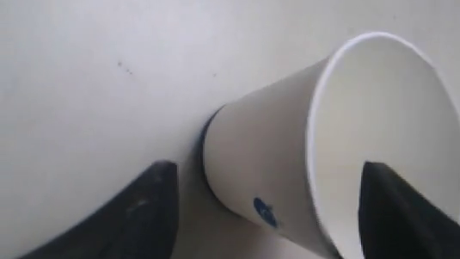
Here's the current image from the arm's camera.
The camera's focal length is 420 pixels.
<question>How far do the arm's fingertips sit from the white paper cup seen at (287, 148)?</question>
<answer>Distance is 1.4 centimetres.</answer>
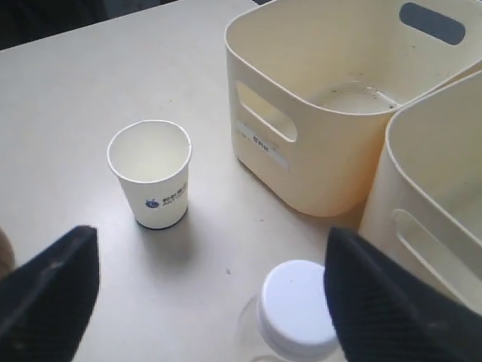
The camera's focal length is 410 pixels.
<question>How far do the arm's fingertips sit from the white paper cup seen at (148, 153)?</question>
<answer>Distance is 27.0 centimetres.</answer>
